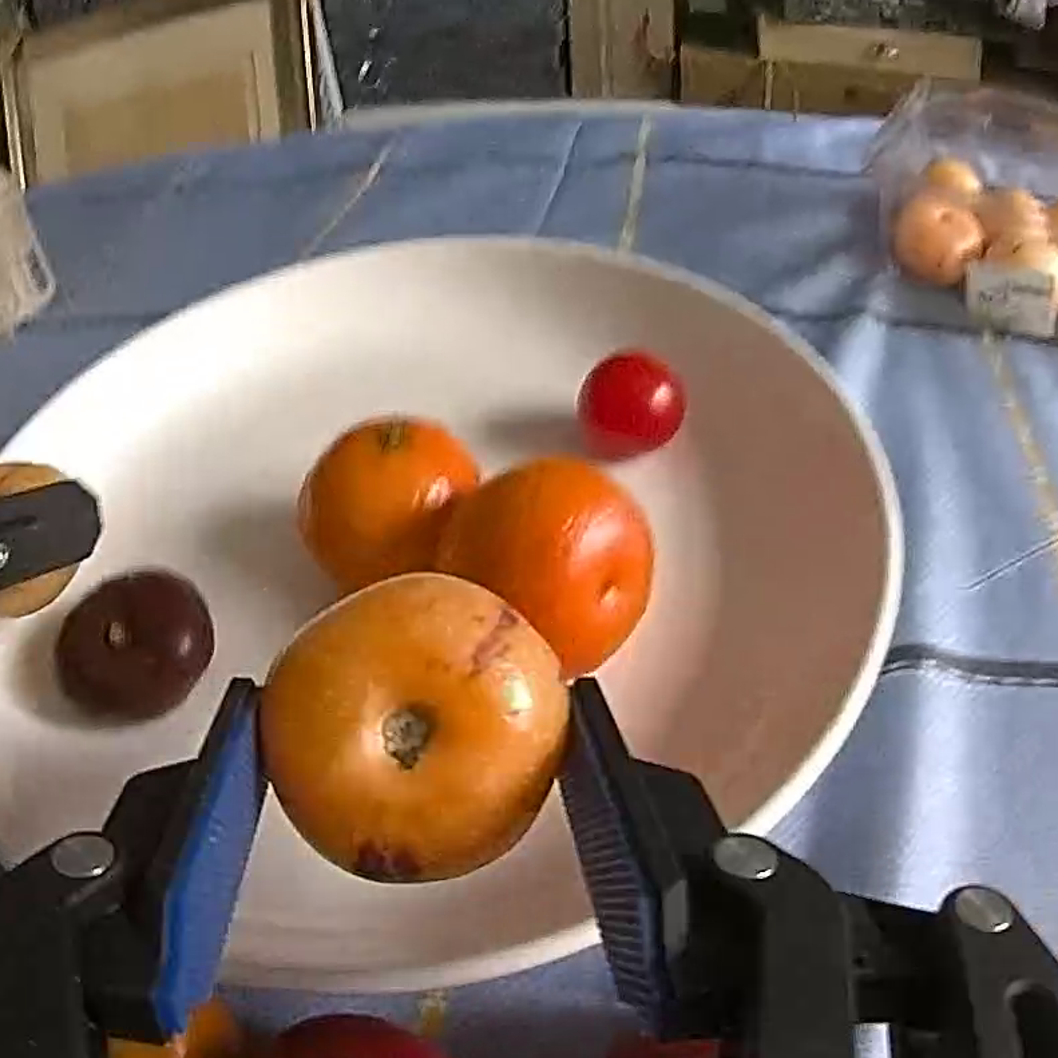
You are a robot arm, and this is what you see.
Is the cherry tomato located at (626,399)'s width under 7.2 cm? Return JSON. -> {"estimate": true}
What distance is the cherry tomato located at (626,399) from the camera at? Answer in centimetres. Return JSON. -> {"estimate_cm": 22.3}
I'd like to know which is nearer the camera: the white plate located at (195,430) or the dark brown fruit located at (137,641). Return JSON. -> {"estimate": "dark brown fruit"}
